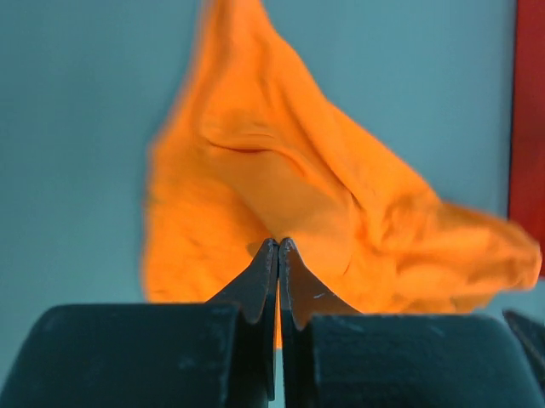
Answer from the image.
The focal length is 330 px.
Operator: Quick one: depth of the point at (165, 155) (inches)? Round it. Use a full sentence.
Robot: In this image, the depth of the point at (165, 155) is roughly 10 inches.
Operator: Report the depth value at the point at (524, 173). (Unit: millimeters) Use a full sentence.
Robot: From the lens, the point at (524, 173) is about 472 millimeters away.
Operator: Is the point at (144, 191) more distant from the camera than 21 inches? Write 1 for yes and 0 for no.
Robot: 0
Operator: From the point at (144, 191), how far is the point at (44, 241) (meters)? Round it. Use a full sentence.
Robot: The direct distance between the point at (144, 191) and the point at (44, 241) works out to 0.08 meters.
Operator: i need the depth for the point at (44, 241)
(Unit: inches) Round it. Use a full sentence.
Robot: Along the camera's viewing axis, the point at (44, 241) is 9 inches out.
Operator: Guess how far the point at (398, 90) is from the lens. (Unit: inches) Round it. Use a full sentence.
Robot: The point at (398, 90) sits 14 inches from the camera.
